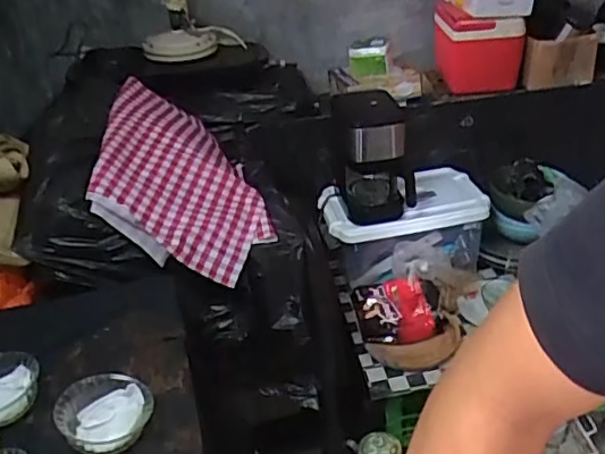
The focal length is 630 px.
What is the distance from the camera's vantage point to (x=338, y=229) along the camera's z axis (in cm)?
144.1

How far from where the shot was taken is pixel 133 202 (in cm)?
104.7

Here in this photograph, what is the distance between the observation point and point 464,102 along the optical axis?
5.444ft

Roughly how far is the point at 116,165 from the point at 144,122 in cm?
16.7

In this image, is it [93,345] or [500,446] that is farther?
[93,345]

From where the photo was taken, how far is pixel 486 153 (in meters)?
1.698

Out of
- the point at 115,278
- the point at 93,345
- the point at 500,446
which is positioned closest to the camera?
the point at 500,446

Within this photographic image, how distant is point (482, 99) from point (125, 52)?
91.3cm

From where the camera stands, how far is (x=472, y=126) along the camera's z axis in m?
1.657

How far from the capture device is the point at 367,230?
144.3 cm

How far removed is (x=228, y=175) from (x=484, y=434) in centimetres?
95.6

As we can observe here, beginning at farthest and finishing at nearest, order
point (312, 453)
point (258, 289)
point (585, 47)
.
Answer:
point (585, 47) > point (312, 453) > point (258, 289)

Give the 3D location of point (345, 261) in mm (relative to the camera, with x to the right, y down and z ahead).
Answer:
(113, 90, 1643)

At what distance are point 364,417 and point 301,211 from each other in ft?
1.863

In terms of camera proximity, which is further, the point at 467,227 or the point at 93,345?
the point at 467,227

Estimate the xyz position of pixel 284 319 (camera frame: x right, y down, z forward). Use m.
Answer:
(-0.034, 0.175, 1.192)

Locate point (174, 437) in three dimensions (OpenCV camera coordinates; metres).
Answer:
(-0.159, 0.261, 0.788)

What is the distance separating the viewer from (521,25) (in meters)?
1.753

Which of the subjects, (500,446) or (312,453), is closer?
(500,446)

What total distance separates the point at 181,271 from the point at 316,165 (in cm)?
56.8

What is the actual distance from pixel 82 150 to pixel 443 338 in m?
0.846

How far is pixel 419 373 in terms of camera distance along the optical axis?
1296mm

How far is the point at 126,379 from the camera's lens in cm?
81.0
